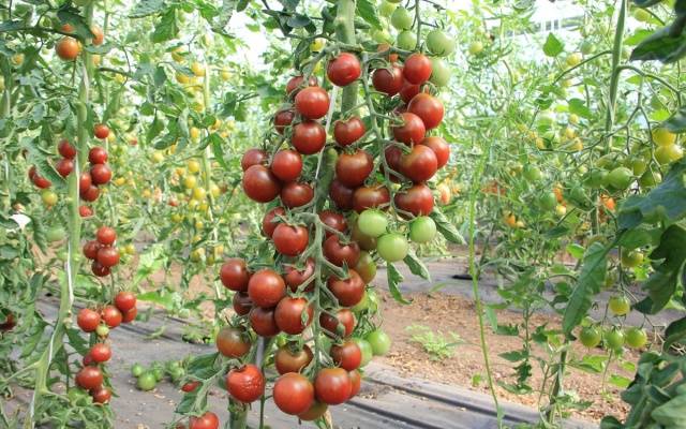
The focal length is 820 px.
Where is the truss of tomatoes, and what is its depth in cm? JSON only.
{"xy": [340, 226], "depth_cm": 84.2}
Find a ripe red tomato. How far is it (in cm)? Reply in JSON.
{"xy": [293, 394], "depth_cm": 76.9}
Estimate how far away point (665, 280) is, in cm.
70.4
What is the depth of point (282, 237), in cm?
78.0
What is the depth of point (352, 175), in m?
0.81
